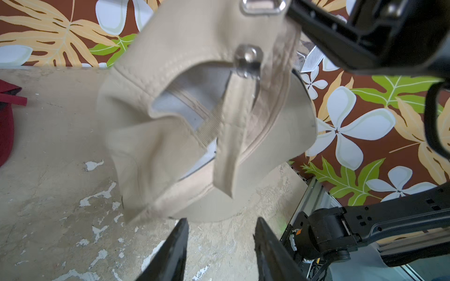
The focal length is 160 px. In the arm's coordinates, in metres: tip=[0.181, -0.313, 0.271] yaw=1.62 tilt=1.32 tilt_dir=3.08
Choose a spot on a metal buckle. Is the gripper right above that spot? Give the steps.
Metal buckle: pixel (248, 61)
Spot straight below the gripper: below the image
Gap right in the image ≈ -0.015 m
Gap up in the image ≈ 0.064 m
Image right, in the arm's axes = (cos(yaw), sin(yaw)) = (cos(1.62), sin(1.62)) = (-0.049, 0.999)
Image up, in the arm's axes = (-sin(yaw), cos(yaw)) = (-0.999, -0.049)
Move = gap right × image right + gap up × image up = -0.015 × (-0.049, 0.999) + 0.064 × (-0.999, -0.049) = (-0.063, -0.018) m
Target = tip + move = (0.181, -0.313) + (-0.063, -0.018) = (0.118, -0.331) m
Length of the move = √((-0.063)² + (-0.018)²) = 0.066 m
Lined up (within 0.02 m)? 0.066 ≥ 0.02, so no
